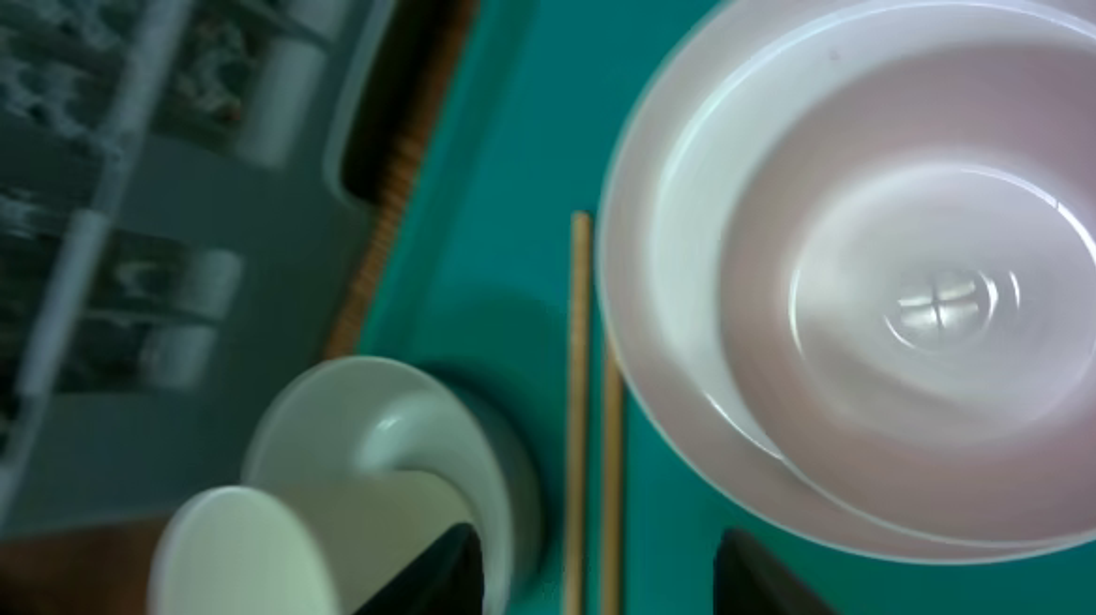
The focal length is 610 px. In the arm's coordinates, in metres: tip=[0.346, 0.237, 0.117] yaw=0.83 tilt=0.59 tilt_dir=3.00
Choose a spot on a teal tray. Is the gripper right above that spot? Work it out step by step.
Teal tray: at (1085, 610)
Spot straight below the gripper: (712, 459)
Offset right in the picture ≈ 0.104 m
Offset up in the picture ≈ -0.041 m
Picture right, in the arm's axes = (cos(yaw), sin(yaw)) = (cos(0.83), sin(0.83)) = (0.675, 0.738)
Picture up, in the arm's axes = (-sin(yaw), cos(yaw)) = (-0.738, 0.675)
Move = offset right × picture right + offset up × picture up = 0.104 × (0.675, 0.738) + (-0.041) × (-0.738, 0.675) = (0.100, 0.049) m
Target = tip + move = (0.346, 0.237) + (0.100, 0.049) = (0.446, 0.286) m
Length of the move = √(0.100² + 0.049²) = 0.111 m
Lined up (within 0.02 m)? 0.111 ≥ 0.02, so no
